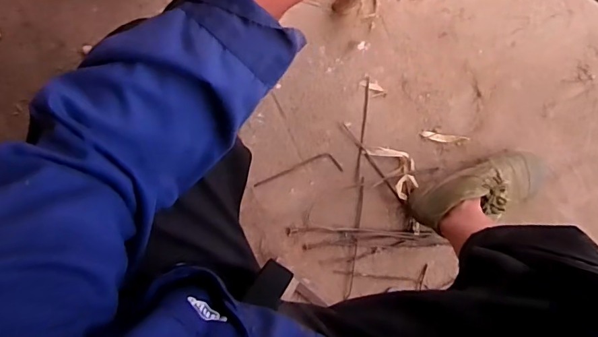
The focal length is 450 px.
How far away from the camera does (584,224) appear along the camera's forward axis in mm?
837

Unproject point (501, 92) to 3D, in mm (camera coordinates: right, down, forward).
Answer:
(383, -143, 860)

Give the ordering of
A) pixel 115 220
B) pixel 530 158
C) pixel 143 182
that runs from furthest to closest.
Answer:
pixel 530 158, pixel 143 182, pixel 115 220

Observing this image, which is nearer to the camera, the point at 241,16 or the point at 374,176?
the point at 241,16

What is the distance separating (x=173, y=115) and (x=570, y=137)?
80.4 centimetres

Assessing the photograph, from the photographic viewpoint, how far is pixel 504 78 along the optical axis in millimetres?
856

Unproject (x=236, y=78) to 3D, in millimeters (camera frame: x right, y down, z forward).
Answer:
(-44, -63, 319)

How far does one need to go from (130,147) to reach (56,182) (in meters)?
0.062

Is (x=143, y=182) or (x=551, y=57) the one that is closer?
(x=143, y=182)

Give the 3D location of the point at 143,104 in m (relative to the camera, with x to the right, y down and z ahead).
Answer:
(-0.110, -0.045, 0.321)

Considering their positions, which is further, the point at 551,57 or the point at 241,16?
the point at 551,57

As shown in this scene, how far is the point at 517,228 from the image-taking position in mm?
567

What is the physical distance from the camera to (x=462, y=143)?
863mm

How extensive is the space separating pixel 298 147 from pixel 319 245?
193 mm

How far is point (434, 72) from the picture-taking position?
856mm

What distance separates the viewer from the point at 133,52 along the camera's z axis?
0.320 metres

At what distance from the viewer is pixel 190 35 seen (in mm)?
310

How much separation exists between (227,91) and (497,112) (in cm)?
69.5

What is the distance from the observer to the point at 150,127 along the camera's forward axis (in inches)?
13.01

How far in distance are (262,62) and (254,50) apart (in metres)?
0.012

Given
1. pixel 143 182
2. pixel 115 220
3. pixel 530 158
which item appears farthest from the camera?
pixel 530 158

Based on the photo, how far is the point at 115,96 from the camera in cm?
32.2

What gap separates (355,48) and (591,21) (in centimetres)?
43.4
